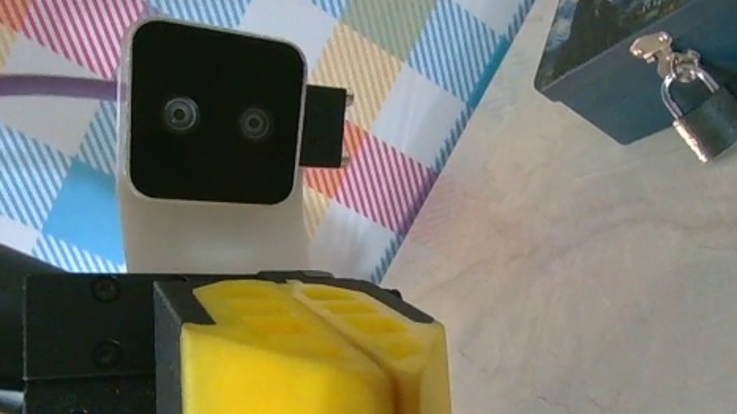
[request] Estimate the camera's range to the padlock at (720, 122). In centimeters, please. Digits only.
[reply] 31.2
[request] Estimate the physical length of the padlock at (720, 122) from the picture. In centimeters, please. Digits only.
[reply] 4.8
